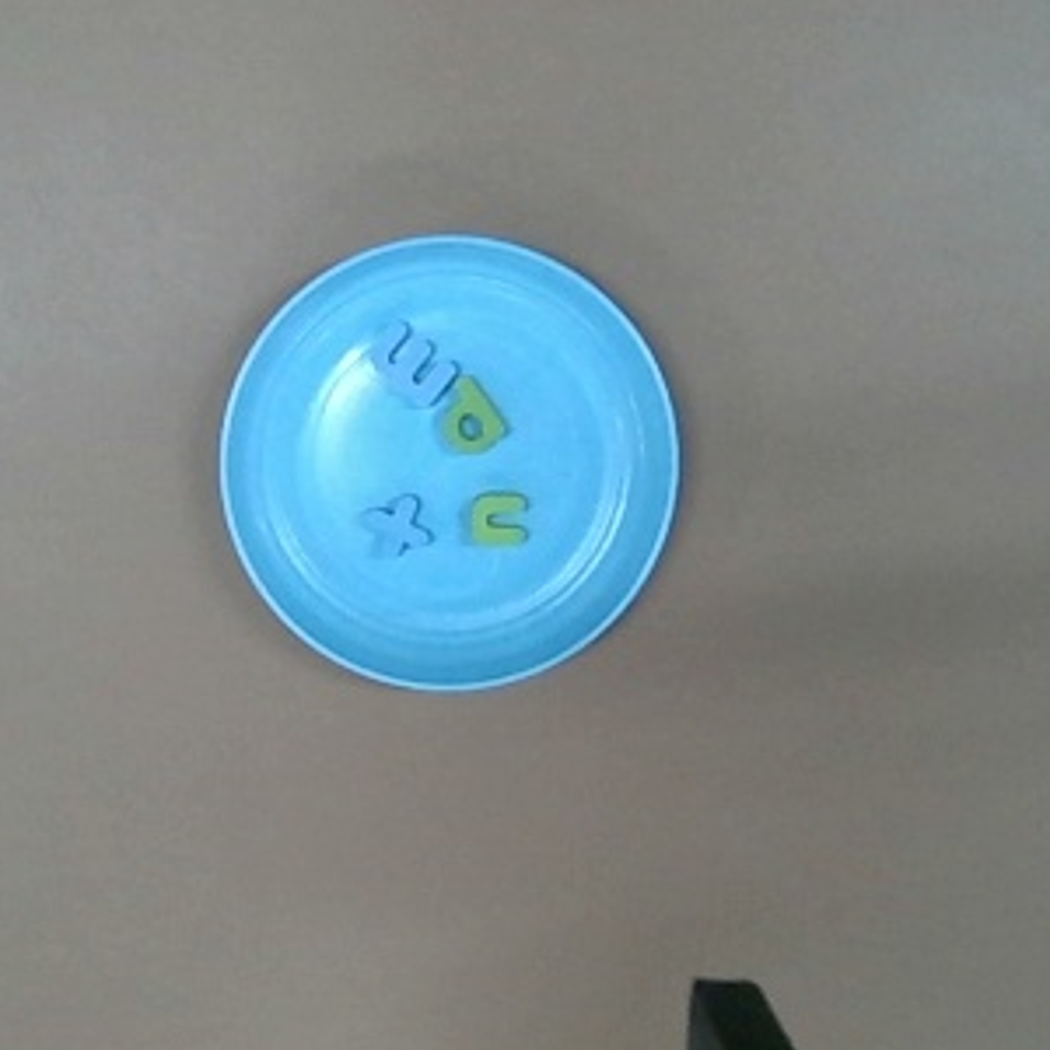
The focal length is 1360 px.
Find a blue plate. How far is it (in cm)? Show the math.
Position in the image: (309, 442)
Edges: (243, 566), (657, 360)
Apparent size = sqrt((657 - 243)^2 + (566 - 360)^2) = 462 px
Real size ≈ 20.1 cm
Depth = focal length * real size / apparent size = 1360 * 20.1 / 462 = 59.2 cm
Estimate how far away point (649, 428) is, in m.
0.592
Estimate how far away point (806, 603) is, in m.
0.622
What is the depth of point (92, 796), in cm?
64.7
